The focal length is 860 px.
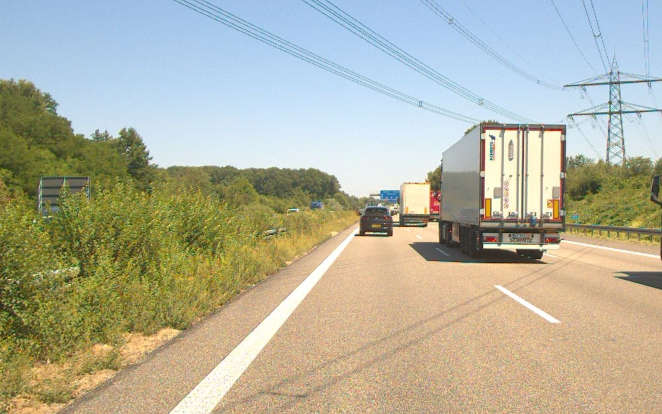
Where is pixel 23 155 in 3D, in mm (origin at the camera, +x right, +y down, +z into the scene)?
(-28288, -4557, 81917)

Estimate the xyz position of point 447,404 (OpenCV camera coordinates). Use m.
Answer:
(0.92, 1.49, 6.78)

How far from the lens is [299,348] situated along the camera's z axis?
31.3ft

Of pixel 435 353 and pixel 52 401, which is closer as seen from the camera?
pixel 52 401

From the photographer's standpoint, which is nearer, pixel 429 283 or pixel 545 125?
pixel 429 283

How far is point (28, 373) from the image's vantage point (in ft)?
24.1

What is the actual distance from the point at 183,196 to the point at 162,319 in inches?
386

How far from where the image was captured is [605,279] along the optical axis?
19.2 meters

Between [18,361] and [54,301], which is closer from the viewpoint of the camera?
[18,361]

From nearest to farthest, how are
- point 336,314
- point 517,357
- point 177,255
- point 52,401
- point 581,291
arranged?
point 52,401 → point 517,357 → point 336,314 → point 177,255 → point 581,291

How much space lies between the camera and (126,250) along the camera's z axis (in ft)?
40.3

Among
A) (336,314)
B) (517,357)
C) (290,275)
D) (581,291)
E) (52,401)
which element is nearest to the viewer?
(52,401)

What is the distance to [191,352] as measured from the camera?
9242 millimetres

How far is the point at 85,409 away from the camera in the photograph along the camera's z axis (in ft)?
21.9

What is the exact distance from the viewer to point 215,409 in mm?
6670

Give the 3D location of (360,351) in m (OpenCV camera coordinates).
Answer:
(0.32, 1.48, 9.27)

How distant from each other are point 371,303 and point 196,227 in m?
4.33

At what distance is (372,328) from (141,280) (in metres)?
2.96

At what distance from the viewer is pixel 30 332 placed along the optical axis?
841 centimetres

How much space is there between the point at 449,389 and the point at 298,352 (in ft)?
7.90

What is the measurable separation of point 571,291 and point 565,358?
7.80 metres

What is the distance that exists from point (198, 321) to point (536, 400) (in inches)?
241

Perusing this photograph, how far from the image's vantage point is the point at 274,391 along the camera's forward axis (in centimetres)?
734
